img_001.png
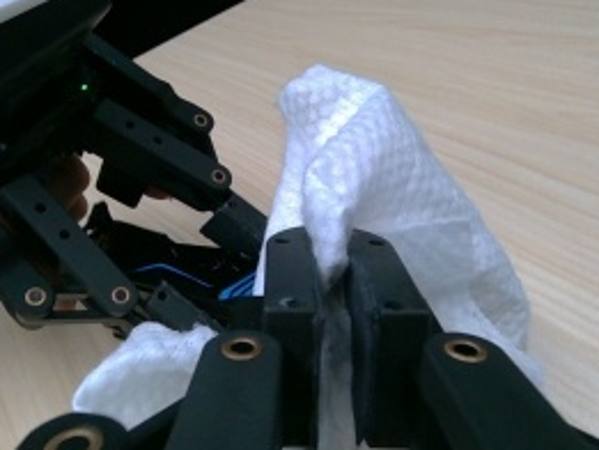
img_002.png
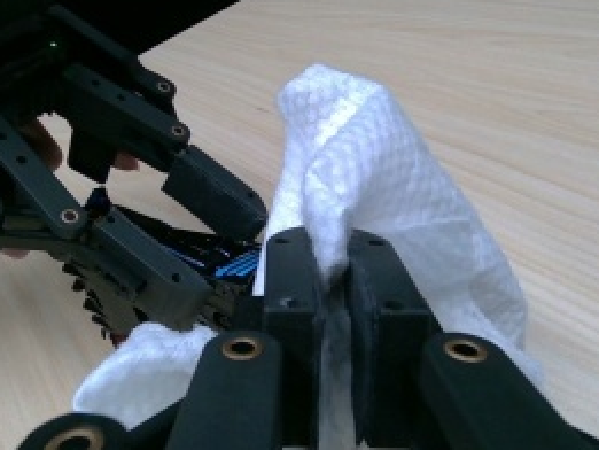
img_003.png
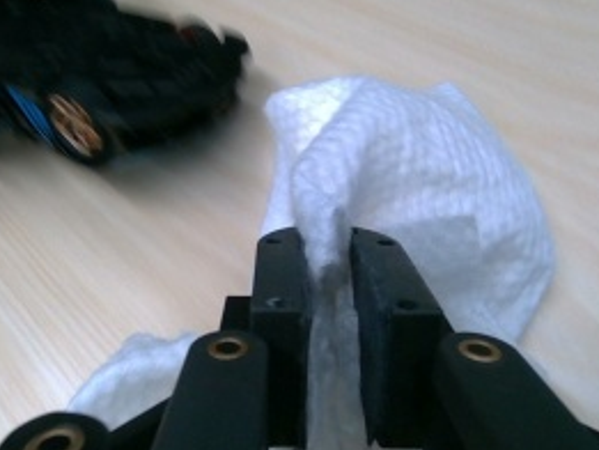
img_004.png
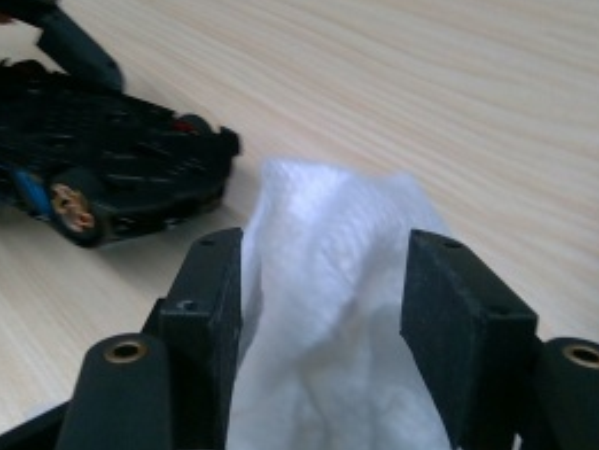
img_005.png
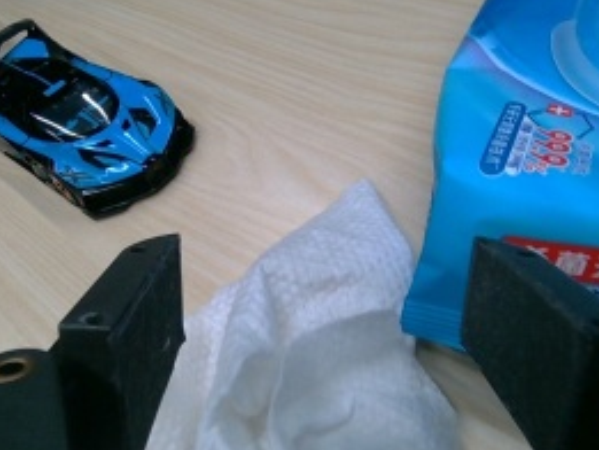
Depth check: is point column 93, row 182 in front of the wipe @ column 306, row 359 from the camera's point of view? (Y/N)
N
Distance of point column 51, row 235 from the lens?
8.6 inches
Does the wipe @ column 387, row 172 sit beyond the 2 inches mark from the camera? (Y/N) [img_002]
Y
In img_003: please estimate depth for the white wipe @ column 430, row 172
5.0 inches
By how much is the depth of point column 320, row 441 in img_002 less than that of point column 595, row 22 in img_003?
3.8 inches
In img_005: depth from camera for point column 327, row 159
8.9 inches
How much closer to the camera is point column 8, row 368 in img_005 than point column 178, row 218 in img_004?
4.1 inches
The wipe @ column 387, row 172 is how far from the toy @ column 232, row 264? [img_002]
3.1 inches
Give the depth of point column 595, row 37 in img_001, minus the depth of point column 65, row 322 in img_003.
7.7 inches
